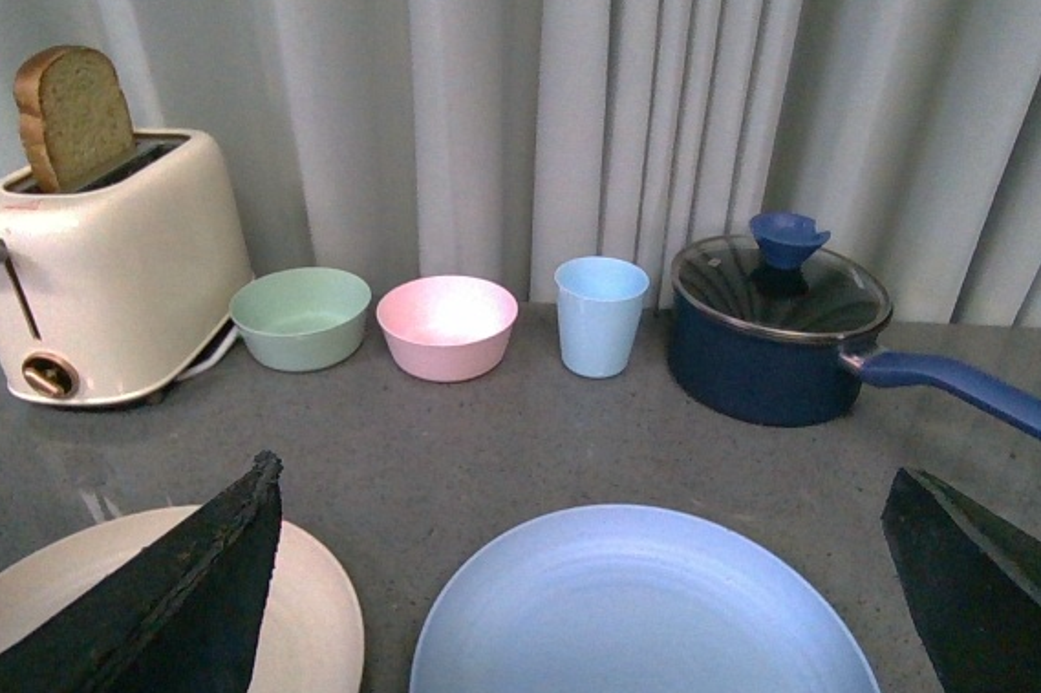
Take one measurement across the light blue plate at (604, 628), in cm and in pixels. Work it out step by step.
Actual size ≈ 21.6 cm
Edges: (423, 629), (847, 629)
Size in pixels = 847 − 423 = 424 px
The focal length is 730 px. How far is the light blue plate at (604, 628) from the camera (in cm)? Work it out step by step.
Distance = focal length × actual size ÷ size in pixels = 730 × 21.6 ÷ 424 = 37.2 cm
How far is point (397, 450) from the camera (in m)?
0.52
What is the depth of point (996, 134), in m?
0.60
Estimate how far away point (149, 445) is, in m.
0.52
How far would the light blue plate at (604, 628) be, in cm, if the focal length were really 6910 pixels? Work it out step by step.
Distance = focal length × actual size ÷ size in pixels = 6910 × 21.6 ÷ 424 = 352.0 cm
